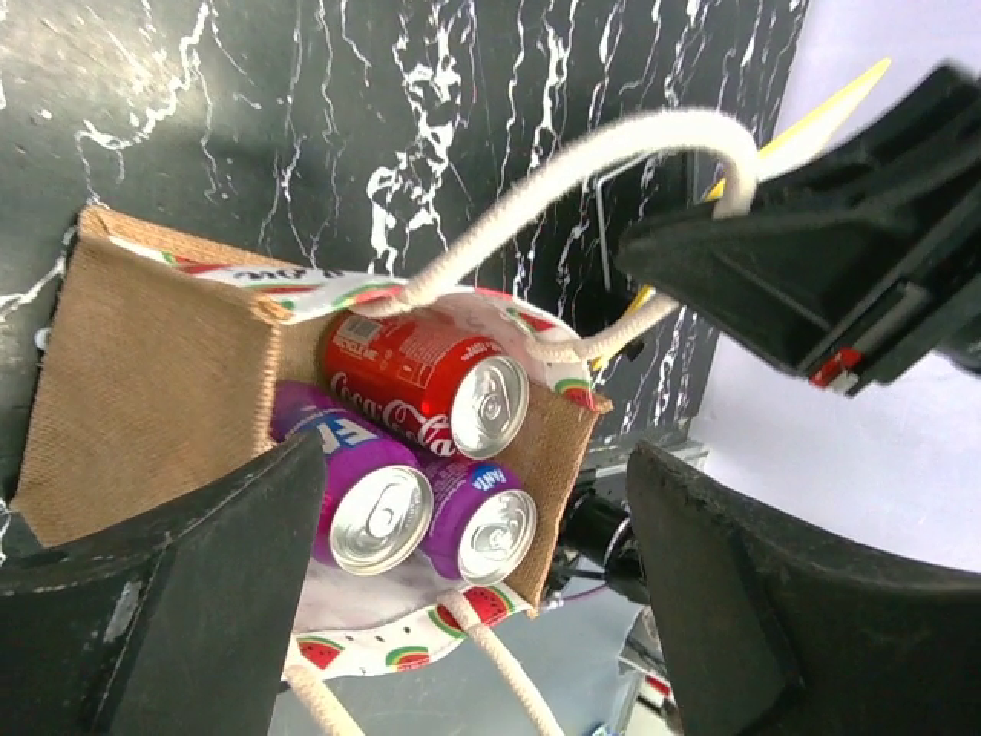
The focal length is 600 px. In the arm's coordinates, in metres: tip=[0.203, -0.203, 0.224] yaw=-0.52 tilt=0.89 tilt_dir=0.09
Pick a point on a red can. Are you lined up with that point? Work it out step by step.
Red can: pixel (440, 384)
Going straight down, the gripper lands at: (167, 286)
Error right in the picture ≈ 0.079 m
Error up in the picture ≈ -0.042 m
Picture right, in the arm's axes = (cos(yaw), sin(yaw)) = (cos(-0.52), sin(-0.52)) = (0.868, -0.497)
Picture up, in the arm's axes = (-sin(yaw), cos(yaw)) = (0.497, 0.868)
Move = error right × picture right + error up × picture up = 0.079 × (0.868, -0.497) + (-0.042) × (0.497, 0.868) = (0.048, -0.076) m
Target = tip + move = (0.203, -0.203) + (0.048, -0.076) = (0.251, -0.279) m
Length of the move = √(0.048² + (-0.076)²) = 0.090 m
Lined up (within 0.02 m)? 0.090 ≥ 0.02, so no
